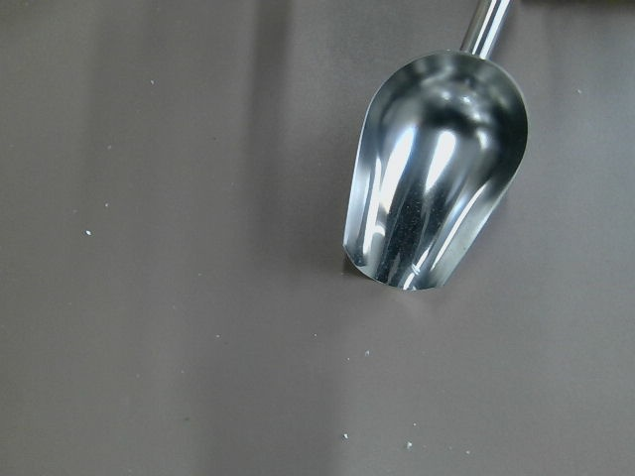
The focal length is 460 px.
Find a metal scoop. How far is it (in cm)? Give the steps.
Pixel: (444, 131)
Edge pixels: (365, 119), (519, 161)
Size in pixels = sqrt((519 - 365)^2 + (161 - 119)^2) = 160 px
True size: about 9.9 cm
Distance from the camera = focal length * true size / size in pixels = 460 * 9.9 / 160 = 28.5 cm
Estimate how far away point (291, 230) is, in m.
0.32
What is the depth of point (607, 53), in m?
0.31
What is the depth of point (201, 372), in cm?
31.0
